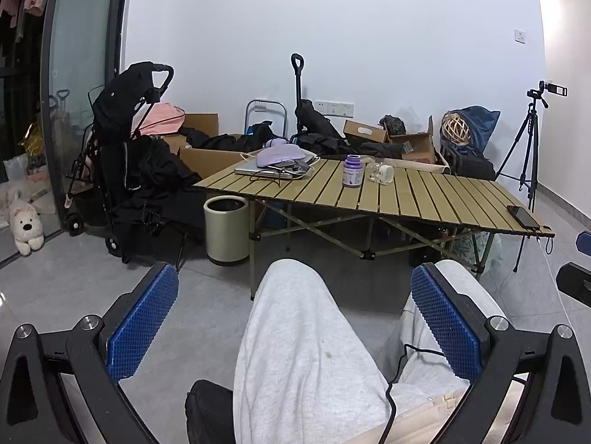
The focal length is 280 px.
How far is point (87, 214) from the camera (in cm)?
128.7
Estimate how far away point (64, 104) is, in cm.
129.5
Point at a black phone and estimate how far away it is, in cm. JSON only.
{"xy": [519, 212], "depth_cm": 67.6}
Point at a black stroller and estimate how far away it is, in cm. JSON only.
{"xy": [141, 192], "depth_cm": 115.5}
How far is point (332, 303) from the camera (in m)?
0.385
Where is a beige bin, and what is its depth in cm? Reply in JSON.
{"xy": [226, 212], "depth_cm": 117.5}
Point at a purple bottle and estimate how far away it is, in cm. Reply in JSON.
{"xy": [354, 168], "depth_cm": 88.3}
